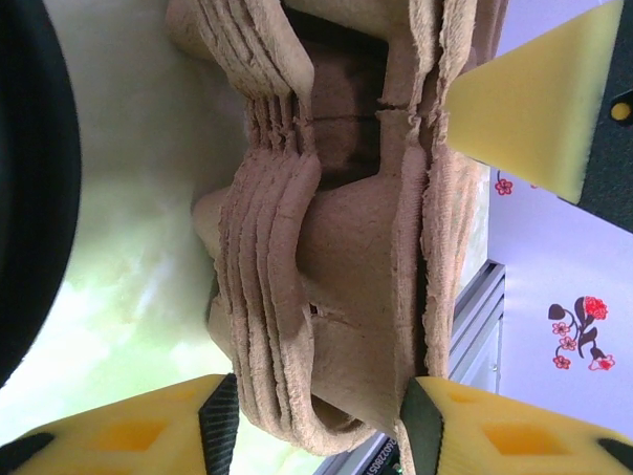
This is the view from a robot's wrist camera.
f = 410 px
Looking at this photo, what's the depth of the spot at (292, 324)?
9.8 cm
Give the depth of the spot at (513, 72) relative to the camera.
8.5 cm
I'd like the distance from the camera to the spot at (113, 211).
12.9 cm
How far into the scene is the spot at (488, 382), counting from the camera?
53.4 cm
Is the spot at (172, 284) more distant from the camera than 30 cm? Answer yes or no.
no
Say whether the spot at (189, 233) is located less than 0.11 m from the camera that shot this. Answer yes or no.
no
